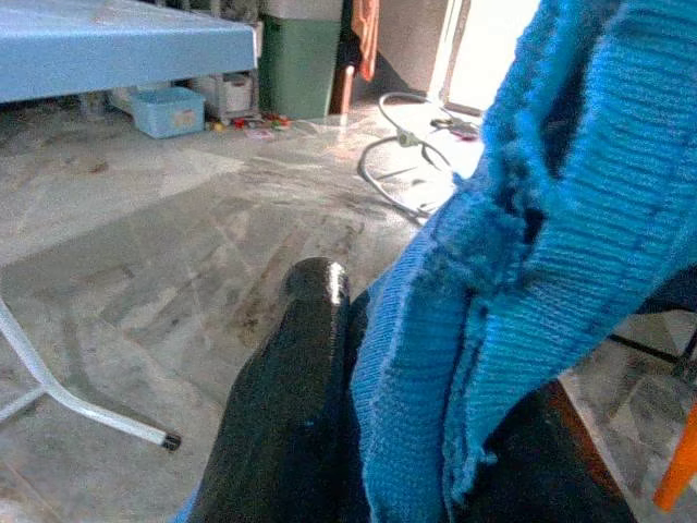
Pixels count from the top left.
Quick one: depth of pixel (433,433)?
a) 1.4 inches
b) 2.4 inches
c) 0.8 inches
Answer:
b)
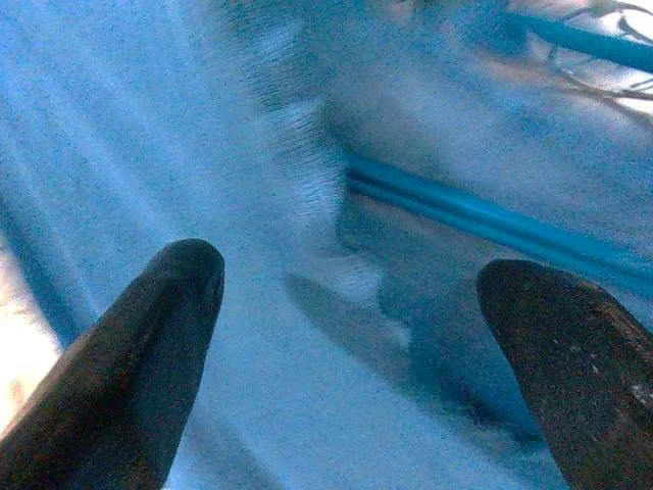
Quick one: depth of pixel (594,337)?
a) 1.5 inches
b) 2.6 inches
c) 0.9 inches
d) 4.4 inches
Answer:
b)
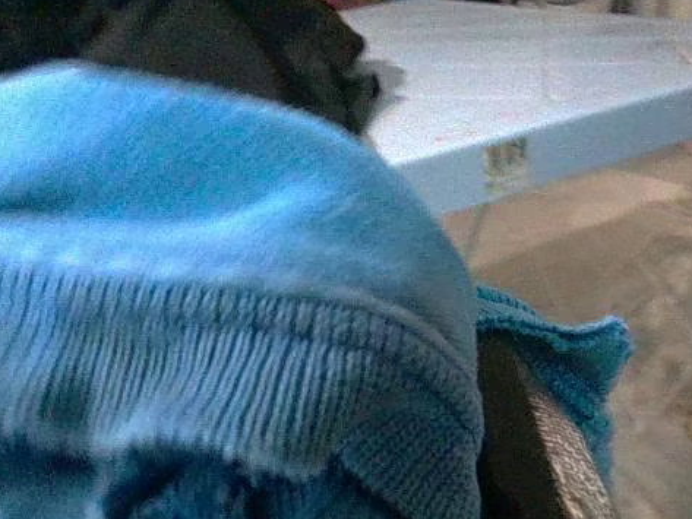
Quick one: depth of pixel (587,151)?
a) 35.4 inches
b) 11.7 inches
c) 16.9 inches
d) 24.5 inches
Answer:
c)
